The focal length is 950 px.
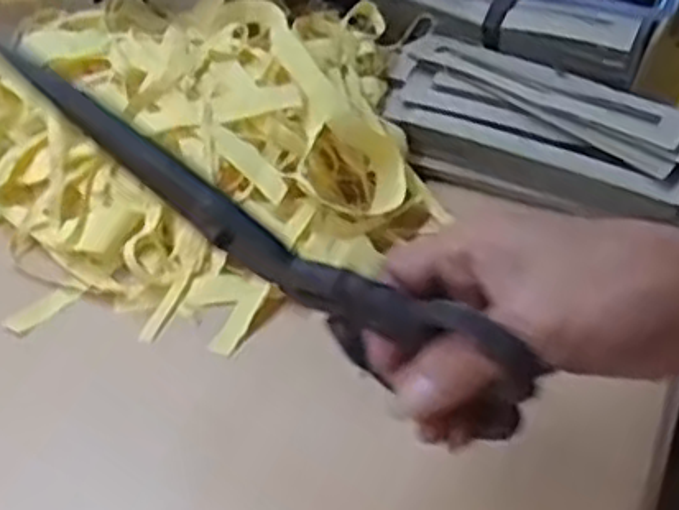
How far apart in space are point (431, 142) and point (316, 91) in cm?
7.4

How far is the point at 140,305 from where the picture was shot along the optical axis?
441 millimetres

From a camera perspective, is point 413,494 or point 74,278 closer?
point 413,494

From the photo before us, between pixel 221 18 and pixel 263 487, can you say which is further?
pixel 221 18

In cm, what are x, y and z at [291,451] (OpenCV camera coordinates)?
(-1.9, 7.9, 38.1)

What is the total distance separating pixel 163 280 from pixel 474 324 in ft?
0.650

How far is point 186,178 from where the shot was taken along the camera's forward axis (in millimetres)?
336

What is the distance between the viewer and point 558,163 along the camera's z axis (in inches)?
18.91

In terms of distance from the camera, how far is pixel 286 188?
1.494 ft

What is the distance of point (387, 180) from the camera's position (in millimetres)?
488

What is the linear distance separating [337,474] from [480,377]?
0.102m

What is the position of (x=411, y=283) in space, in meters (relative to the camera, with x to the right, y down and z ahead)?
(0.025, 0.010, 0.325)

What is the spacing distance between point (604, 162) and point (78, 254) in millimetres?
263

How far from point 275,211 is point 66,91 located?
0.143 metres

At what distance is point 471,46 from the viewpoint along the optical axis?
541 mm

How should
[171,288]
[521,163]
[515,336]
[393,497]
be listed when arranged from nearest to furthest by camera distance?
[515,336] → [393,497] → [171,288] → [521,163]

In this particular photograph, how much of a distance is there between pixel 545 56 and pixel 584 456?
0.263 metres

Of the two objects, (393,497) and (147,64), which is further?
(147,64)

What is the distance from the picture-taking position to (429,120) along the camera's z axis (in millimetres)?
502

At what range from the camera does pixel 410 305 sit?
30.7cm

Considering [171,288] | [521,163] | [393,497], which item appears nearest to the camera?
[393,497]

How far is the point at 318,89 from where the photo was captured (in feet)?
1.517

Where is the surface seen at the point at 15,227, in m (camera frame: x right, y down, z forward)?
(-0.156, -0.013, 0.460)
